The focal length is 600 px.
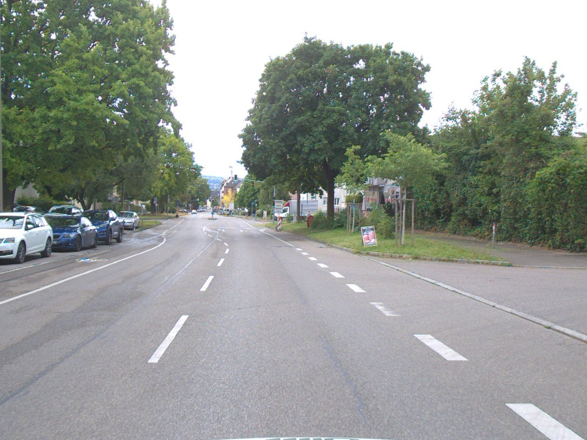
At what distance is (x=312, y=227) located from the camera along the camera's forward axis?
47.6m

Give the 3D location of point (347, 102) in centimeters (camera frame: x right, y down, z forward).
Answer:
(391, -806, 4309)

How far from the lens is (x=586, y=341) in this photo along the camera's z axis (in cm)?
768

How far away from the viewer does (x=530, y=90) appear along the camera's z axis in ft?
77.6

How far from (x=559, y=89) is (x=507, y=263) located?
10.5 m

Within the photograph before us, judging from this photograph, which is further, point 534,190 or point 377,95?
point 377,95

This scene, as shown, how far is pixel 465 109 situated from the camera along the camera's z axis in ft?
111

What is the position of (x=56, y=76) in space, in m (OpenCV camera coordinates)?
(-10.96, -6.33, 27.45)

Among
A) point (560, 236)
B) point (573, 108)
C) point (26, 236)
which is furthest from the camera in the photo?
point (573, 108)

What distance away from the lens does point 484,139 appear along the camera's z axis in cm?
2956

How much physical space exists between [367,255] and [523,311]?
533 inches

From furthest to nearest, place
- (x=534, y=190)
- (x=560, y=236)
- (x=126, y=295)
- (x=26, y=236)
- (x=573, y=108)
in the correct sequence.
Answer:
(x=573, y=108) > (x=534, y=190) > (x=560, y=236) > (x=26, y=236) > (x=126, y=295)

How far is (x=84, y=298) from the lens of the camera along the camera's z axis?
11.0 m

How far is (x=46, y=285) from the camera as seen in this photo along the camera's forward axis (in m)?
12.8

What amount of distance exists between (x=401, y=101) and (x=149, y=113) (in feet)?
62.3

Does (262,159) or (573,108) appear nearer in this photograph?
(573,108)

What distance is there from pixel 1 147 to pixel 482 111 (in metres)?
21.4

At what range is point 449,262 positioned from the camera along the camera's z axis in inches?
778

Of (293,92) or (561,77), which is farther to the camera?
(293,92)

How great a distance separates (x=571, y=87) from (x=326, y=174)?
84.2 feet

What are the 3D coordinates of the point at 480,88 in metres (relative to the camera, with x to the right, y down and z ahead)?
(9.25, -6.20, 29.75)

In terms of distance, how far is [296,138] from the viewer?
44.2 m

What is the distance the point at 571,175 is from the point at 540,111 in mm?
3537
